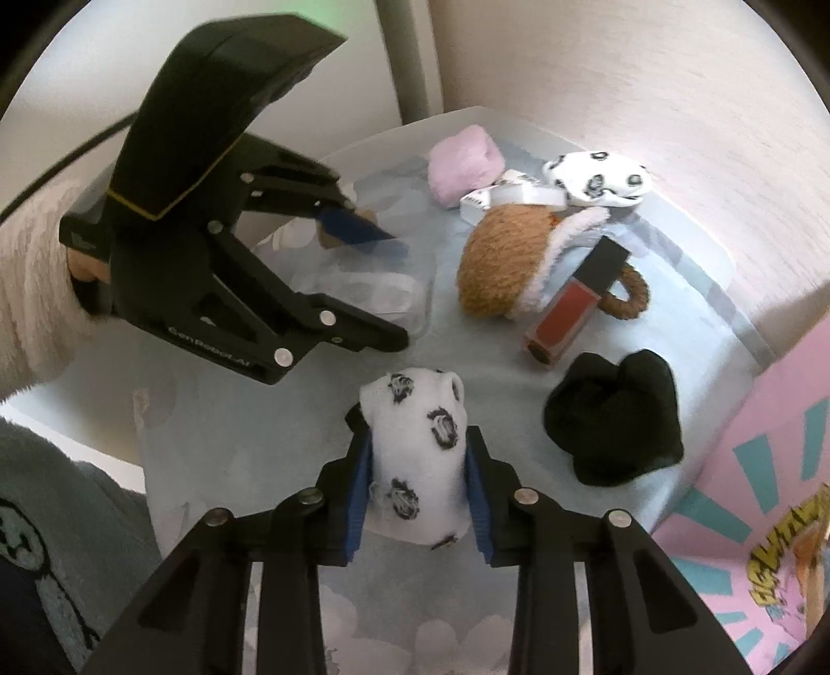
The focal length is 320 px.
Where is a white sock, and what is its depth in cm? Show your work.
Pixel: (413, 408)
Opposite edges: (373, 459), (464, 455)
Size in pixels = sqrt((464 - 373)^2 + (459 - 455)^2) = 91 px
True size: about 3.0 cm
Distance = focal length * true size / size in pixels = 320 * 3.0 / 91 = 10.5 cm
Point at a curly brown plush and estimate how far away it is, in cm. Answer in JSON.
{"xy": [629, 308], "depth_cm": 14.4}
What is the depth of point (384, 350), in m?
0.143
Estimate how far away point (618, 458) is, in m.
0.097
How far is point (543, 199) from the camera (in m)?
0.139
